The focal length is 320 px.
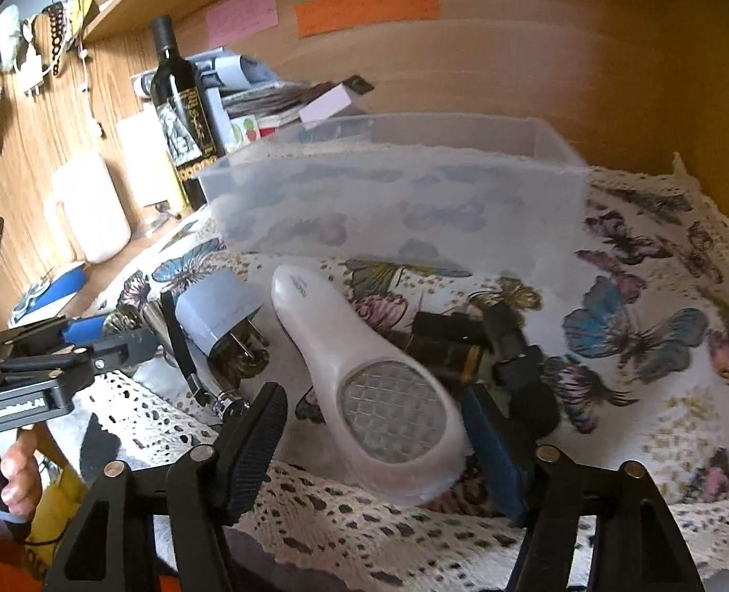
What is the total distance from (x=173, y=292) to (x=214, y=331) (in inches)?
4.82

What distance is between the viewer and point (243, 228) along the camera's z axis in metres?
0.23

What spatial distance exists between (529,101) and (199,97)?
16.23 inches

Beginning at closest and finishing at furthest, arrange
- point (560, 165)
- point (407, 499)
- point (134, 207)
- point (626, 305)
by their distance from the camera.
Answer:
1. point (407, 499)
2. point (560, 165)
3. point (626, 305)
4. point (134, 207)

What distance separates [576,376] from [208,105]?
0.45m

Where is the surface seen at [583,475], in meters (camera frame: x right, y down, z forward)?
(0.056, 0.045, 0.058)

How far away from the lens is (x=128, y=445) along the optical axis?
0.12 metres

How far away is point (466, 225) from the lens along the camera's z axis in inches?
6.45

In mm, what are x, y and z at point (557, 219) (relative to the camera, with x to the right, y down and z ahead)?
(96, -40, 138)

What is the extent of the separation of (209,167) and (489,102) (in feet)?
1.13

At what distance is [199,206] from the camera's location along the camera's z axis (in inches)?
14.70

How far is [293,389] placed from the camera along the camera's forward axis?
136 mm

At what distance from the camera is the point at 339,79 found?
385mm

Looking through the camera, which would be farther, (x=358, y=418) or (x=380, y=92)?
(x=380, y=92)

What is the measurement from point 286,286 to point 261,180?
0.268 feet

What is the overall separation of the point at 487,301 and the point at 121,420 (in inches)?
8.23

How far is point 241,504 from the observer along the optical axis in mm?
61

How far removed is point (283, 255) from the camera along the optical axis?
0.739ft

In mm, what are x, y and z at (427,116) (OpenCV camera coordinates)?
(57, -166, 259)

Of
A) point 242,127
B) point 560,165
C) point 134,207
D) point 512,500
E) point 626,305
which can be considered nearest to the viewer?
point 512,500

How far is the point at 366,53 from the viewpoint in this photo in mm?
350

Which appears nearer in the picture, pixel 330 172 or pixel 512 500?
pixel 512 500

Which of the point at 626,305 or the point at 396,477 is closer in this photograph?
the point at 396,477
